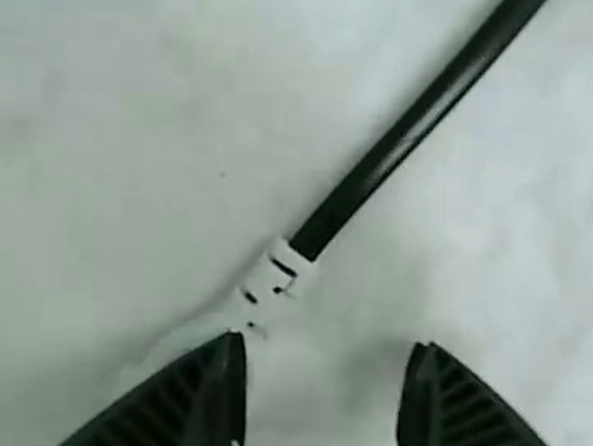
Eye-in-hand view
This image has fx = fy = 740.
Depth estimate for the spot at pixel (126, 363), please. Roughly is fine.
Approximately 15 centimeters.
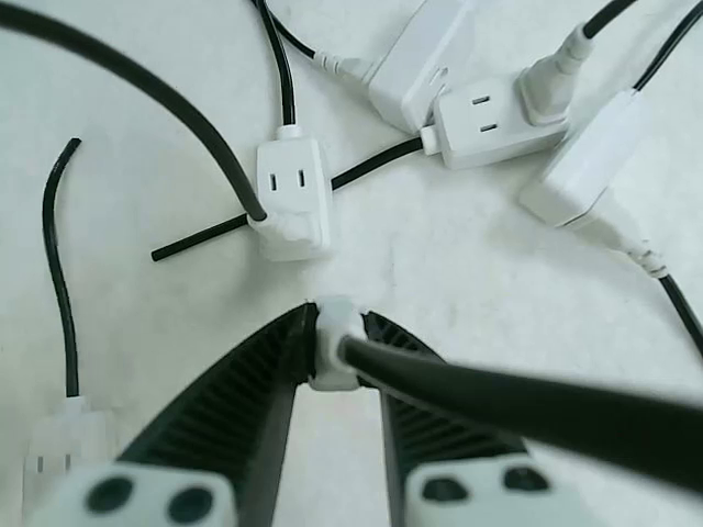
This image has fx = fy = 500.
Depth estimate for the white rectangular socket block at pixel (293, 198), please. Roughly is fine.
Approximately 20 centimeters.
